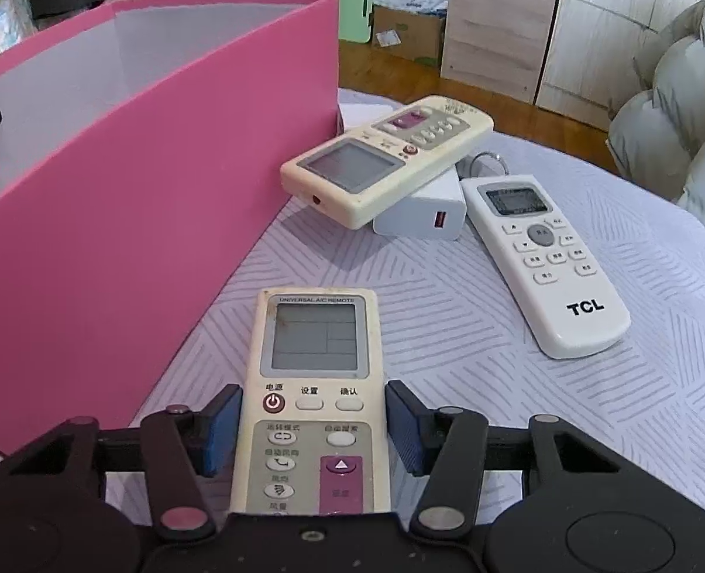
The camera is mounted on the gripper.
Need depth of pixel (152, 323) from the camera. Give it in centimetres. about 15.4 centimetres
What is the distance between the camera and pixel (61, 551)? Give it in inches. about 1.6 inches
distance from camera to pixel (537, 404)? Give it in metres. about 0.170 metres
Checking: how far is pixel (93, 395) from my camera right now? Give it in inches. about 5.0 inches
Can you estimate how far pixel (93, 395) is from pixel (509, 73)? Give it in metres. about 2.017 metres
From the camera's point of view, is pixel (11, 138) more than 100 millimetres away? yes
